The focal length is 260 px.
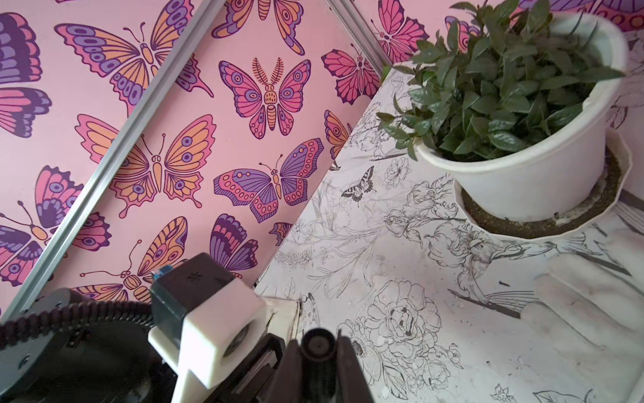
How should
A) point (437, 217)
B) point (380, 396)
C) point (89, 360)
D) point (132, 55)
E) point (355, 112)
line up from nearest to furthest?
point (89, 360)
point (380, 396)
point (437, 217)
point (132, 55)
point (355, 112)

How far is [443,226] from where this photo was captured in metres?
0.39

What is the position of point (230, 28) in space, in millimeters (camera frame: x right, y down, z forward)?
(-189, -331, 541)

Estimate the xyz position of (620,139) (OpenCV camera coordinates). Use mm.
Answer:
(306, -59, 276)

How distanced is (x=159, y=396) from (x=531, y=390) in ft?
1.05

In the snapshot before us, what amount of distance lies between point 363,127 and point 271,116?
8.72 inches

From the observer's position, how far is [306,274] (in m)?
0.55

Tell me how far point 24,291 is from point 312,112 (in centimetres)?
68.8

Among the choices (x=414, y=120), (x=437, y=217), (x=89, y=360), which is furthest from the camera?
(x=437, y=217)

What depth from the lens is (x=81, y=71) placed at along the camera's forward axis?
0.46 m

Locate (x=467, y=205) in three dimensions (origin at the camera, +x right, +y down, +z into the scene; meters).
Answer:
(0.202, 0.005, 0.369)

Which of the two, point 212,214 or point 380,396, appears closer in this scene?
point 380,396

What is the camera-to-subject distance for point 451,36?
0.24 m

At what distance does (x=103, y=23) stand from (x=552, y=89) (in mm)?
647

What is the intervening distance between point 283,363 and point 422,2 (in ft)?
2.00

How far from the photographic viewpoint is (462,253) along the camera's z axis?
1.154ft

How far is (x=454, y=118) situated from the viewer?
0.25 metres

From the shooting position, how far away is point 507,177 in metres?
0.24

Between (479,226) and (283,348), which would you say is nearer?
(283,348)

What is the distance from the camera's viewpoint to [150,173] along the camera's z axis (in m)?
0.55

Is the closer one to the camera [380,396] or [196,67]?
[380,396]

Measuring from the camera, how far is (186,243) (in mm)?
628

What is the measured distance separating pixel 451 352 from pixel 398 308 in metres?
0.08
